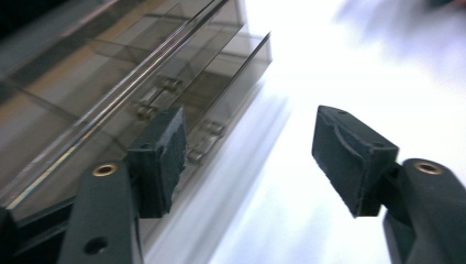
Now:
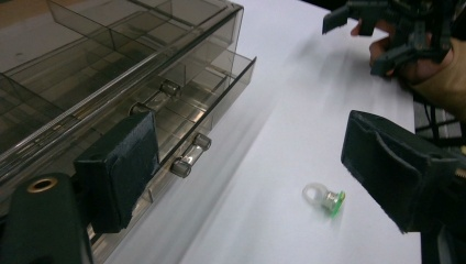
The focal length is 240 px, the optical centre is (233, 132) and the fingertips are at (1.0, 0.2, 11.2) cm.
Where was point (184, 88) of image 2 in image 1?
[195, 81]
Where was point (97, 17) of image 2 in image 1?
[123, 39]
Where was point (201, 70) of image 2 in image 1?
[213, 59]
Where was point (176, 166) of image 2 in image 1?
[190, 155]
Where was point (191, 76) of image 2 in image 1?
[201, 67]
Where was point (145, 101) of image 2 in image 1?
[150, 101]
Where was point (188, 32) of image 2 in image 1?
[184, 25]
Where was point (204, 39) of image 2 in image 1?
[202, 25]
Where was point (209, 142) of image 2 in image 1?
[222, 128]
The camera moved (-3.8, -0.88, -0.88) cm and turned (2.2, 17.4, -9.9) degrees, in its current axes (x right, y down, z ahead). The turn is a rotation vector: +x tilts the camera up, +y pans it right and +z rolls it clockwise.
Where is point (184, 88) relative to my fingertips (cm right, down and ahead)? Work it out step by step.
In image 1: (195, 81)
Lens distortion: small
Corrected for the turn = (195, 81) rotated by (-2.2, -17.4, 9.9) degrees = (125, 73)
Parallax in x = 125 - 184 = -59 px
Pixels from centre = 125 - 233 = -108 px
Depth = (focal length * move right - pixels from centre * move ahead) / parallax = (240 * (-3.8) - (-108) * (-0.88)) / (-59) = (-912 - 95.04) / (-59) = -1007.04 / (-59) = 17.1 cm
Right of the camera = (x - centre x) * depth / focal length = (184 - 233) * 17.1 / 240 = -3.5 cm
Down from the camera = (y - centre y) * depth / focal length = (88 - 132) * 17.1 / 240 = -3.1 cm
Offset = (right, down, depth) - fingertips = (-3.5, -3.1, 17.1) - (1.0, 0.2, 11.2) = (-4.5, -3.3, 5.9) cm
Would closing now pinch that exact spot? no
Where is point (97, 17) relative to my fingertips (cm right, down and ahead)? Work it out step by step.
In image 1: (123, 39)
Lens distortion: small
Corrected for the turn = (123, 39) rotated by (-2.2, -17.4, 9.9) degrees = (43, 4)
Parallax in x = 43 - 97 = -54 px
Pixels from centre = 43 - 233 = -190 px
Depth = (focal length * move right - pixels from centre * move ahead) / parallax = (240 * (-3.8) - (-190) * (-0.88)) / (-54) = (-912 - 167.2) / (-54) = -1079.2 / (-54) = 20.0 cm
Right of the camera ≈ -11.5 cm
Down from the camera ≈ -9.7 cm
Offset = (right, down, depth) - fingertips = (-11.5, -9.7, 20.0) - (1.0, 0.2, 11.2) = (-12.5, -9.9, 8.8) cm
Would closing now pinch that exact spot? no
